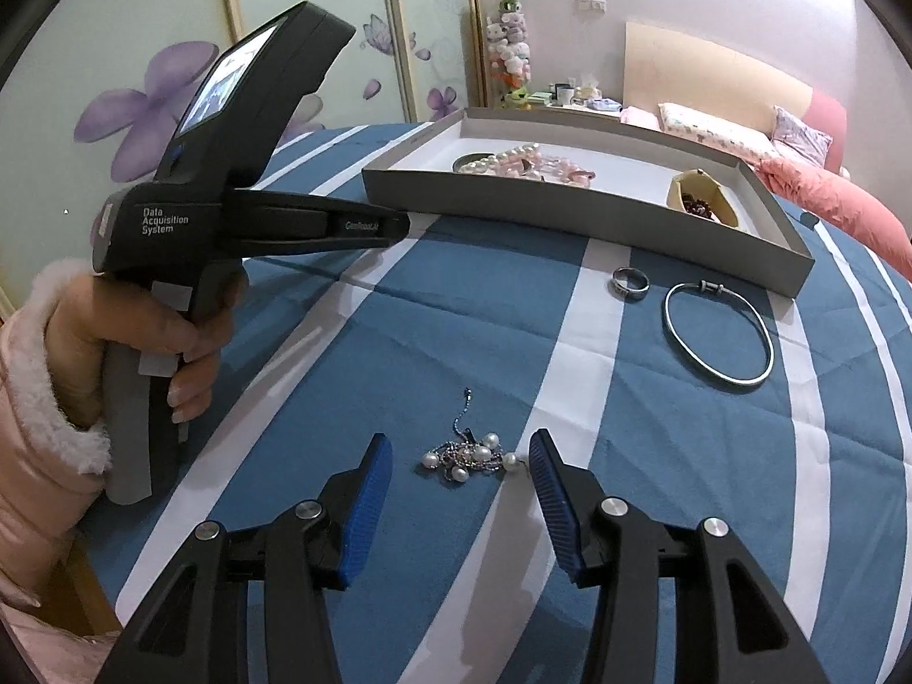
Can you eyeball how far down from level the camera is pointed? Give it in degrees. 49 degrees
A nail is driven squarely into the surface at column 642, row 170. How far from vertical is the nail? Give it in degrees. 2 degrees
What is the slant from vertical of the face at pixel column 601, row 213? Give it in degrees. 3 degrees
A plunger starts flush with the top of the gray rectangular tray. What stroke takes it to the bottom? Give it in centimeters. 3 centimeters
